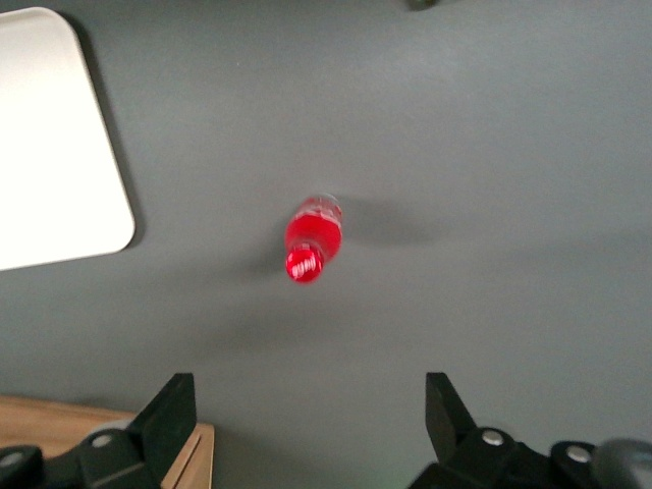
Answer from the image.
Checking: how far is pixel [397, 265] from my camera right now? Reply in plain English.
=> The range from the camera to pixel [397, 265] is 46.8 cm.
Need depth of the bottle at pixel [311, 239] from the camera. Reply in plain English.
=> From where the picture was taken, the bottle at pixel [311, 239] is about 29.4 cm away.
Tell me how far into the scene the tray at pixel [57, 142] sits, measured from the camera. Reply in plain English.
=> The distance from the camera to the tray at pixel [57, 142] is 43.5 cm.
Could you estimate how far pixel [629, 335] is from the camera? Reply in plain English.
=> The z-distance from the camera to pixel [629, 335] is 48.5 cm.
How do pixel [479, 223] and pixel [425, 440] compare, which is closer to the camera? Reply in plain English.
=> Of pixel [479, 223] and pixel [425, 440], the one in front from the camera's view is pixel [479, 223].
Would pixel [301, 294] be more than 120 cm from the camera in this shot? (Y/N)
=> N
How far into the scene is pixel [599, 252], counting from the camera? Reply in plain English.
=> Pixel [599, 252] lies at roughly 45.6 cm from the camera.
